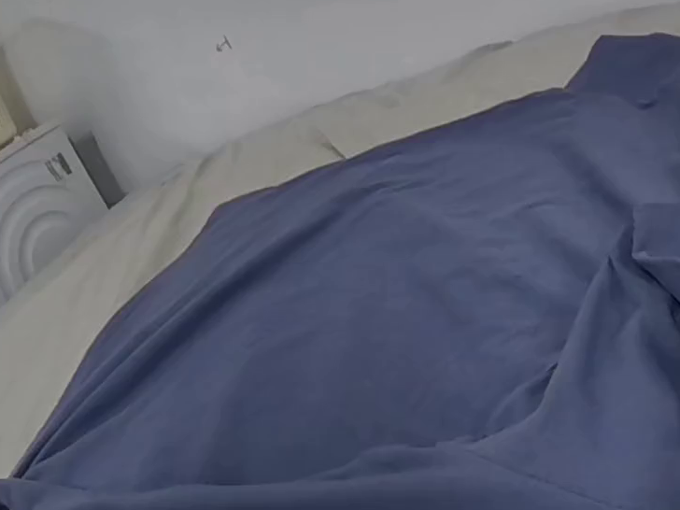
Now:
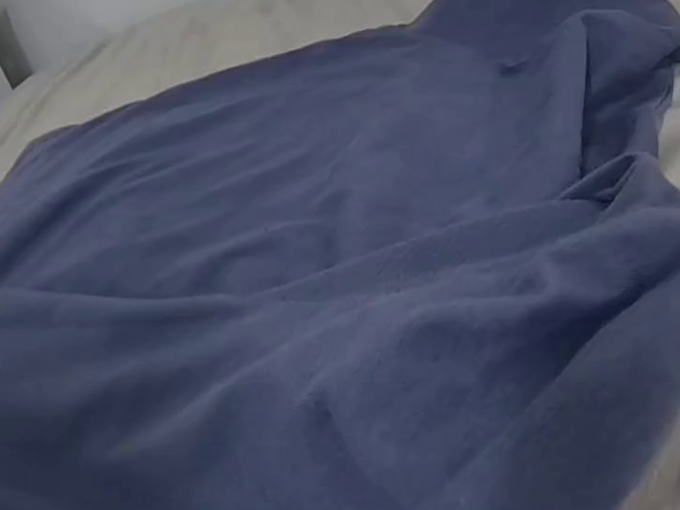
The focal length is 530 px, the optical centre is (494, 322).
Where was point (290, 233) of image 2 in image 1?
[562, 190]
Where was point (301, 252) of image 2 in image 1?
[576, 196]
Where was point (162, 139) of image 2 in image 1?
[401, 172]
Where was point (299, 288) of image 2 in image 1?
[590, 206]
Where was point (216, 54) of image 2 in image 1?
[381, 133]
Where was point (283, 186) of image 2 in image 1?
[535, 175]
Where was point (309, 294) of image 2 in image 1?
[599, 207]
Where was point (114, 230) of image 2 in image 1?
[405, 214]
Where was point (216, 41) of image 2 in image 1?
[369, 127]
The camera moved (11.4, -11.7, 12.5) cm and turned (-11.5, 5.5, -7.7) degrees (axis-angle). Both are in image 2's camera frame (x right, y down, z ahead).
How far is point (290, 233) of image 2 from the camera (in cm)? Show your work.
Match in image 1: (562, 190)
Lens distortion: too large to triangulate
Depth by eye ≈ 20.7 cm
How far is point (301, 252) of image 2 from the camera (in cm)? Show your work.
Match in image 1: (576, 196)
Lens distortion: too large to triangulate
Depth by eye ≈ 20.0 cm
